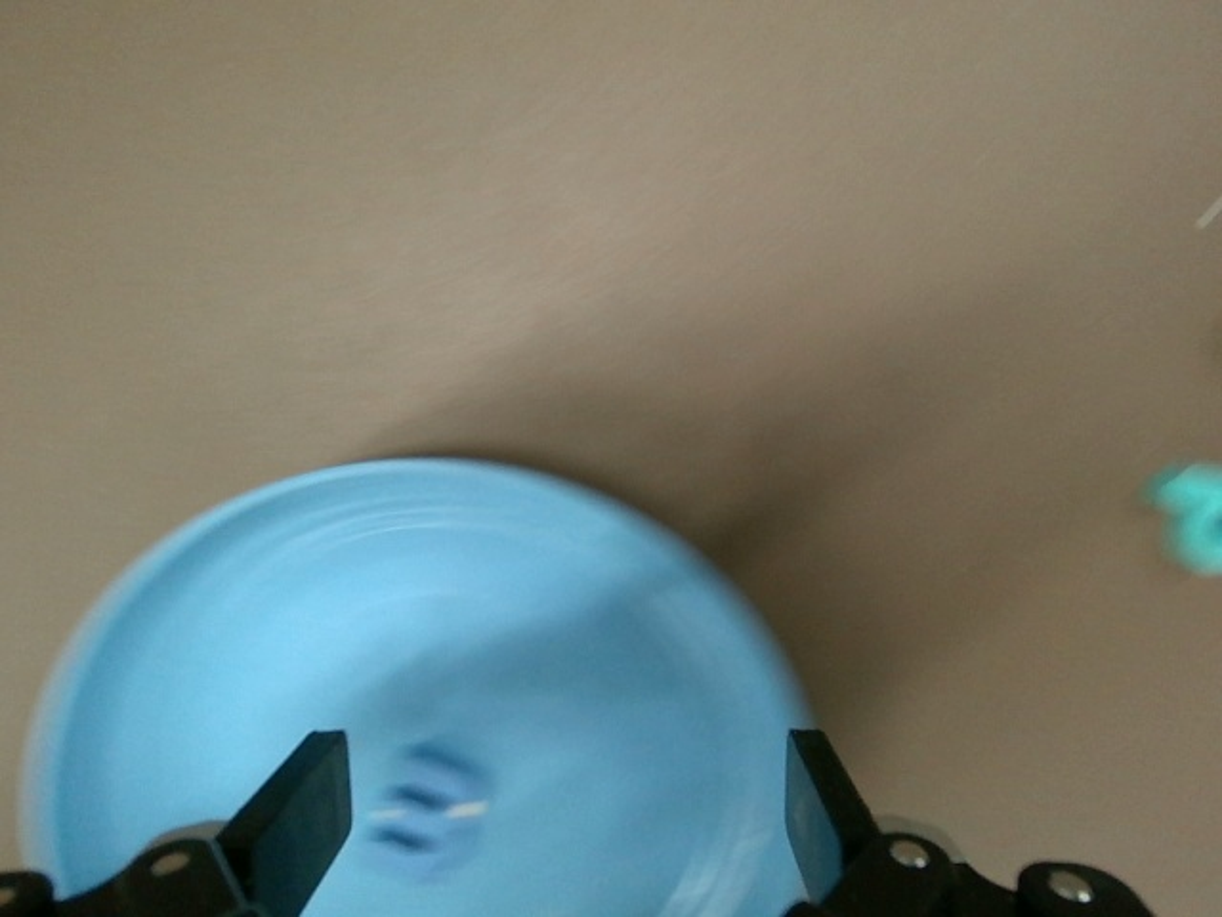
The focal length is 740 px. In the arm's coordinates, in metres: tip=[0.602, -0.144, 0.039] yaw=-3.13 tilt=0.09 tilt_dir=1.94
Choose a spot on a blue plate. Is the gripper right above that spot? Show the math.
Blue plate: at (289, 610)
Where the gripper would land: (574, 668)
Offset right in the picture ≈ -0.076 m
Offset up in the picture ≈ 0.018 m
Picture right, in the arm's axes = (cos(yaw), sin(yaw)) = (cos(-3.13), sin(-3.13)) = (-1.000, -0.012)
Picture up, in the arm's axes = (-sin(yaw), cos(yaw)) = (0.012, -1.000)
Move = offset right · picture right + offset up · picture up = -0.076 · (-1.000, -0.012) + 0.018 · (0.012, -1.000) = (0.076, -0.017) m
Goal = tip + move = (0.602, -0.144) + (0.076, -0.017) = (0.678, -0.161) m
Distance to move = √(0.076² + (-0.017)²) = 0.078 m
Lined up (within 0.02 m)? 0.078 ≥ 0.02, so no
